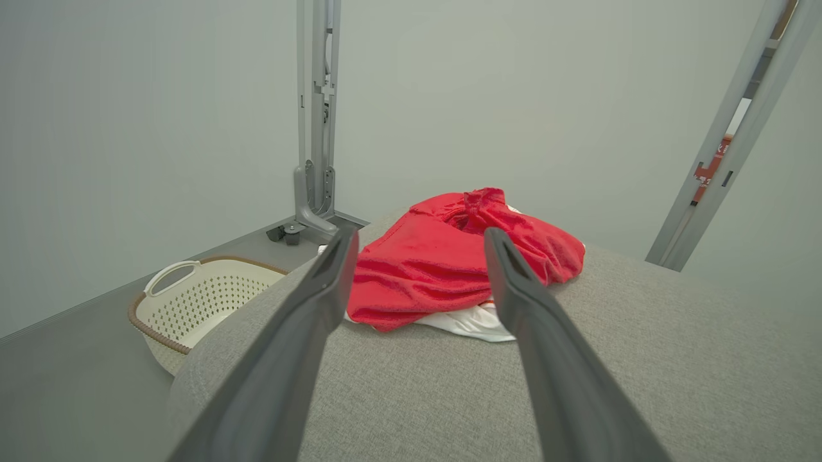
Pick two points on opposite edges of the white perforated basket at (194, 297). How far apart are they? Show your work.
Physical span ~ 23.5 cm
Edge pixels: (146, 341), (239, 257)
Span in pixels = sqrt((239 - 146)**2 + (341 - 257)**2) = 125 px
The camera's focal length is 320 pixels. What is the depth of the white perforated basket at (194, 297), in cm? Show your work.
Depth = focal length * physical span / span in pixels = 320 * 23.5 / 125 = 60.2 cm
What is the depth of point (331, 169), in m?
1.098
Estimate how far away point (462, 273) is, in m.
0.291
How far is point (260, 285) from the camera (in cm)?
70.7
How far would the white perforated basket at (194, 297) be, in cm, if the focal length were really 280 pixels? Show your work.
Depth = focal length * physical span / span in pixels = 280 * 23.5 / 125 = 52.6 cm
